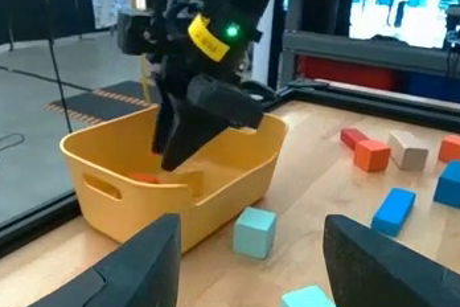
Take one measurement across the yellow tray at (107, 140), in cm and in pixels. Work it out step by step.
Physical span ≈ 19.2 cm
Opposite edges: (71, 173), (267, 186)
Span in pixels = √((267 − 71)² + (186 − 173)²) = 196 px
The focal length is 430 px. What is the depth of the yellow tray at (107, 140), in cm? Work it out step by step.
Depth = focal length × physical span / span in pixels = 430 × 19.2 / 196 = 42.1 cm
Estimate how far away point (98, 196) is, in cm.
35.9
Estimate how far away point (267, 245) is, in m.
0.362
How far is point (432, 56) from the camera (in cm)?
186.4
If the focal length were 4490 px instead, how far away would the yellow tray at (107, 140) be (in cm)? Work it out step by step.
Depth = focal length × physical span / span in pixels = 4490 × 19.2 / 196 = 439.8 cm
